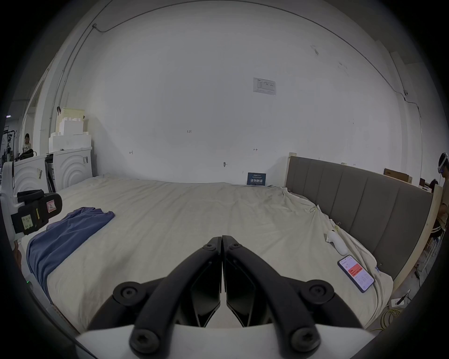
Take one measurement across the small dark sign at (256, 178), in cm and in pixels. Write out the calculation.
Physical span ≈ 17.4 cm
Opposite edges: (247, 178), (265, 179)
Apparent span = √((265 − 247)² + (179 − 178)²) = 18 px
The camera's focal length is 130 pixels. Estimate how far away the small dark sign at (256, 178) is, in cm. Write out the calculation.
Distance = focal length × physical span / apparent span = 130 × 17.4 / 18 = 125.7 cm
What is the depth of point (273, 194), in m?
0.923
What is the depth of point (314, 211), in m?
0.603
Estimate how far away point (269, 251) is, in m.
0.385
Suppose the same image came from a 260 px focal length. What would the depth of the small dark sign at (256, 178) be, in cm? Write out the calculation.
Distance = focal length × physical span / apparent span = 260 × 17.4 / 18 = 251.3 cm
